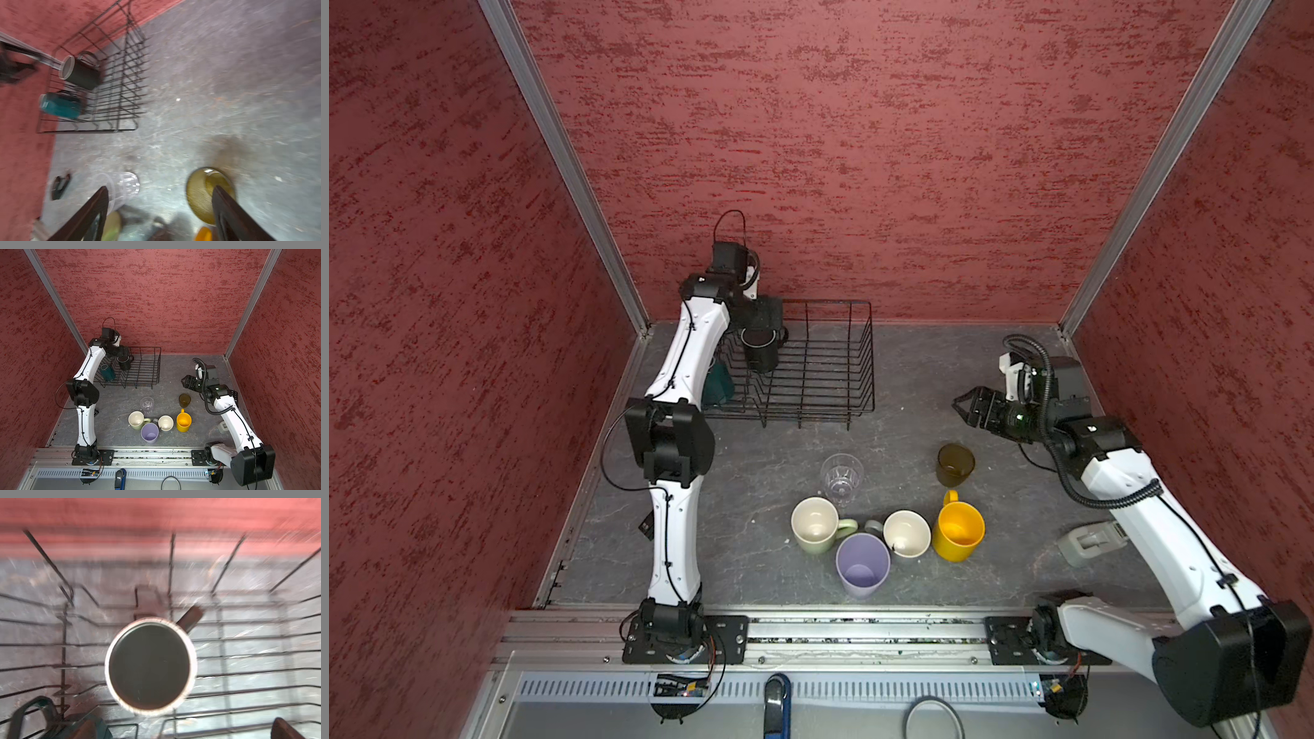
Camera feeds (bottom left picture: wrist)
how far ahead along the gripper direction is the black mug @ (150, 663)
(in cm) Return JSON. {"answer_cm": 7.5}
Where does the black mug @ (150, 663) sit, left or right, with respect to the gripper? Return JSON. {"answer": "left"}
